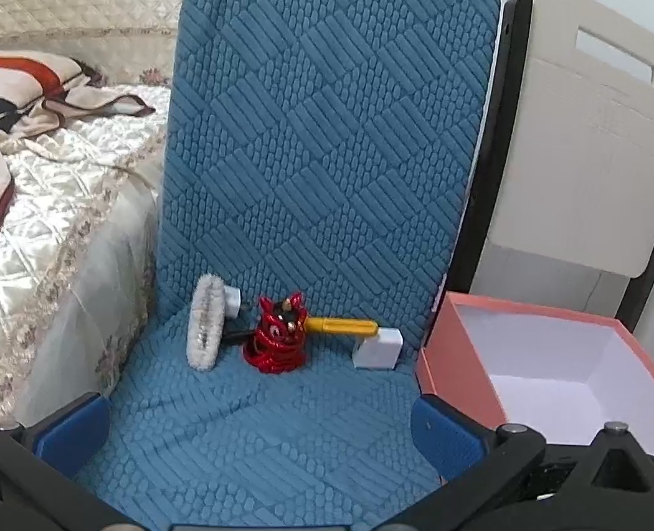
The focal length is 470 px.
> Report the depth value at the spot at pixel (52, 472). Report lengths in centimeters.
approximately 6.7cm
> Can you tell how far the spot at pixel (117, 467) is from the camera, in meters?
approximately 0.372m
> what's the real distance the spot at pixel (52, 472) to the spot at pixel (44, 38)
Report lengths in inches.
approximately 53.7in
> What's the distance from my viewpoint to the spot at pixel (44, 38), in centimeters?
approximately 100.3cm
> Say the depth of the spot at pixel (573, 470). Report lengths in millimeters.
approximately 77mm
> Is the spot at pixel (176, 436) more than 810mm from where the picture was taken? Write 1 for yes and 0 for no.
0
